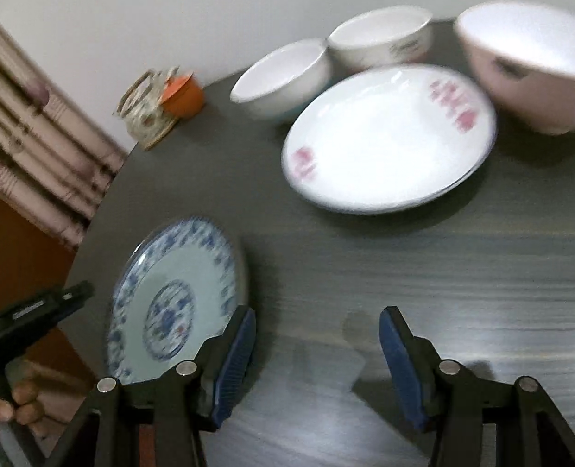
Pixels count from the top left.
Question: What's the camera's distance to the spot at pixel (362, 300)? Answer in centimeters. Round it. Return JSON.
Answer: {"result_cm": 17}

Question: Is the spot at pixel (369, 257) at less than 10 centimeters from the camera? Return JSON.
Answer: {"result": false}

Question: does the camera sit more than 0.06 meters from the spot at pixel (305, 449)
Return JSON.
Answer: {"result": true}

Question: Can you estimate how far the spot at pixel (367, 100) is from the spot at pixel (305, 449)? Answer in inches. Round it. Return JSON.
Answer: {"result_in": 11}

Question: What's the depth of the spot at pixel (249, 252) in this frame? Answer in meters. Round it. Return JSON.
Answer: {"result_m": 0.24}

